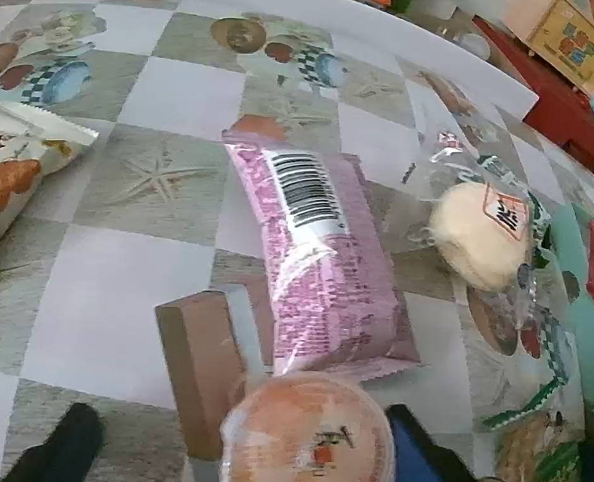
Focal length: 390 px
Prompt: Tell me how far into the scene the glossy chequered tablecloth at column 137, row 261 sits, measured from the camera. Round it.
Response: It's 14 centimeters away.

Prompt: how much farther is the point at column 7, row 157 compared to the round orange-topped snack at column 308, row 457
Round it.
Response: It's 4 centimeters deeper.

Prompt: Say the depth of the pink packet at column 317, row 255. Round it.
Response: Estimated at 13 centimeters.

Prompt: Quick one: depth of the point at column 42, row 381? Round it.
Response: Depth: 10 centimeters.

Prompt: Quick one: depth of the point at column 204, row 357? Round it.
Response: Roughly 13 centimeters from the viewpoint.

